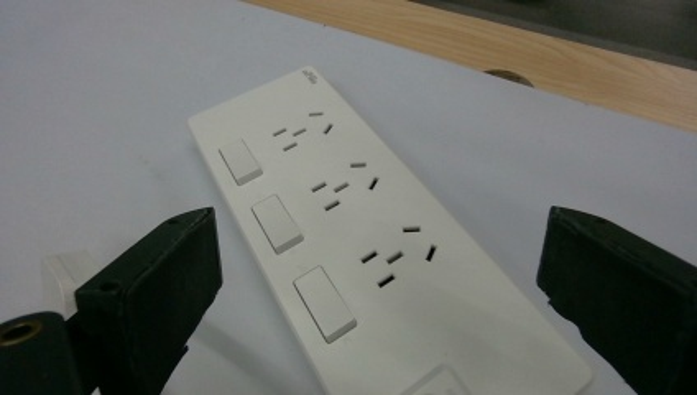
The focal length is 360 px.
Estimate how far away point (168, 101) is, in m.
0.25
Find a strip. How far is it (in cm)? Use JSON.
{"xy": [362, 239], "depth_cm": 15.8}
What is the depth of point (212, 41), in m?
0.29
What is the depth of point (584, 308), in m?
0.08
